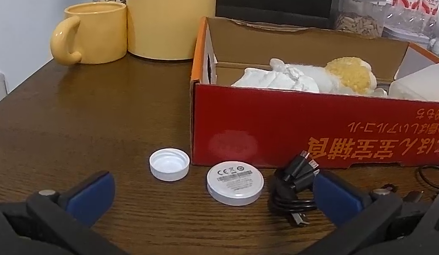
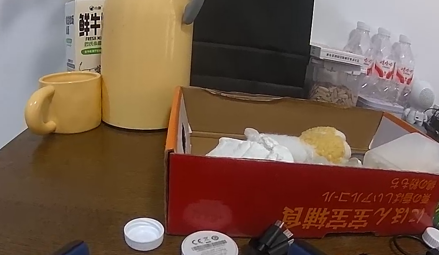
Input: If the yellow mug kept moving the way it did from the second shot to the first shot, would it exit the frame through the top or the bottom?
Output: The top
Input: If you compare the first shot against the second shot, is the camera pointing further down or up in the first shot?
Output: Down
